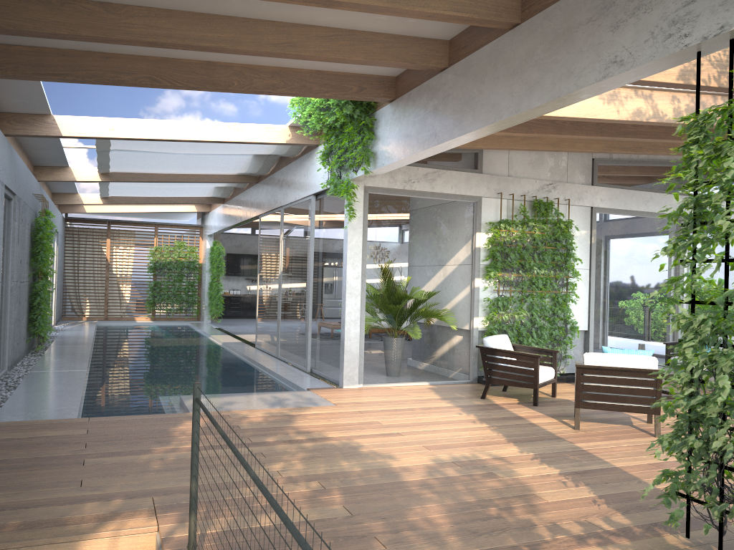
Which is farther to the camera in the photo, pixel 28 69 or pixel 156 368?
pixel 156 368

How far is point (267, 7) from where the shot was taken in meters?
5.05

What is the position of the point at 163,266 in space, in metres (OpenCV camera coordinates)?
(-6.41, -0.26, 20.06)

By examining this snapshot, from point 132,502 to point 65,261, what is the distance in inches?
701

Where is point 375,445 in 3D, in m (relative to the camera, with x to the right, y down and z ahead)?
(0.07, 1.45, 5.40)

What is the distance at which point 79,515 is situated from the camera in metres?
3.64

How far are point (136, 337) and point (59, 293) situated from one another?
4501mm

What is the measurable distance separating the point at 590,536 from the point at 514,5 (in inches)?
149

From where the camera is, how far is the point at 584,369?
6.17 meters

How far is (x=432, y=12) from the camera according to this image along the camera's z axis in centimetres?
462

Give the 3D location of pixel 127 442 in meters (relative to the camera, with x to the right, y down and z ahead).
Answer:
(-1.97, 1.38, 5.24)

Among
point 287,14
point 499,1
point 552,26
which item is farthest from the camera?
point 287,14

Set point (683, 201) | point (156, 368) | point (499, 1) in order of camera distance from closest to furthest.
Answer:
point (683, 201) → point (499, 1) → point (156, 368)

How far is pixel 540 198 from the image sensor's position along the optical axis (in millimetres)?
9416

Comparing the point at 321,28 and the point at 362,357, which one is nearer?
the point at 321,28

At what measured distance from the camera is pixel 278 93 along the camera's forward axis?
6597mm

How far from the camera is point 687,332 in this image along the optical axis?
11.3 feet

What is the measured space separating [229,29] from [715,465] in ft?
15.1

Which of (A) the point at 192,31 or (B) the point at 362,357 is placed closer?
(A) the point at 192,31

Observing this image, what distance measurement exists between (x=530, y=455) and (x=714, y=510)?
1.97 meters

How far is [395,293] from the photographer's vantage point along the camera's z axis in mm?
8582

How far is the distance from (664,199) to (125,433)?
8.83 metres

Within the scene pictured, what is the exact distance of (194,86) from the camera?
6.23 meters
